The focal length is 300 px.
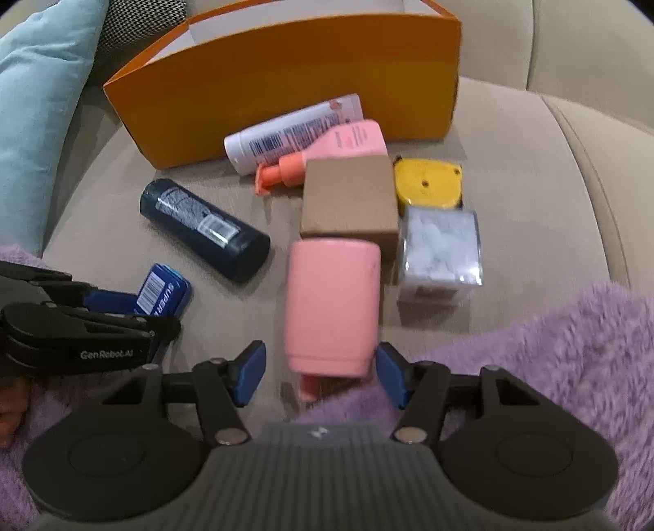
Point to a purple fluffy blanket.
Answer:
[552,351]

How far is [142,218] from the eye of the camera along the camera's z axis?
0.24 metres

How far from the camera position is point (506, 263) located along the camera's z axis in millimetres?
171

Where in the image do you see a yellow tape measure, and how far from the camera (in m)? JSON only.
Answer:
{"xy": [427, 184], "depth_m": 0.182}

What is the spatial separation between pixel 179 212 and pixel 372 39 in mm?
177

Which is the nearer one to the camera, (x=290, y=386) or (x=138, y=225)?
(x=290, y=386)

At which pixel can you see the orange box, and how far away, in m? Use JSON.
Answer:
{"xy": [286, 78], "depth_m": 0.184}

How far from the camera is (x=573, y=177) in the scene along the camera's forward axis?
0.619 feet

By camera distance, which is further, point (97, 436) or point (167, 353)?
point (167, 353)

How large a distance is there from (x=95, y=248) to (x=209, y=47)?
0.21 m

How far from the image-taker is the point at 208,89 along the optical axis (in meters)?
0.19

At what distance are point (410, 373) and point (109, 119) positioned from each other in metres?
0.63

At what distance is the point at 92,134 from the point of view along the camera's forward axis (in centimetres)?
39.0

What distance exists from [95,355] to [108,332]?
0.055 ft

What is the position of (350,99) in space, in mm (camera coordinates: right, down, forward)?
(23, -127, 191)

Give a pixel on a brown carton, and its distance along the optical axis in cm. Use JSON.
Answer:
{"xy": [350, 202], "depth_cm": 15.4}

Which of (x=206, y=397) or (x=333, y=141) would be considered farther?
(x=333, y=141)

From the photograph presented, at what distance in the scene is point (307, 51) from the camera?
164mm

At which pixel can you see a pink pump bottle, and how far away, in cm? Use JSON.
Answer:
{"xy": [343, 147], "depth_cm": 18.4}

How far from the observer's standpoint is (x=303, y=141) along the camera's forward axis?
0.20m

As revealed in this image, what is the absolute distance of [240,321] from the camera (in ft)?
0.59

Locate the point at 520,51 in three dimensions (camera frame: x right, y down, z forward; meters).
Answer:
(0.281, -0.315, 0.267)

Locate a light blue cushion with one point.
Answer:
(37,106)
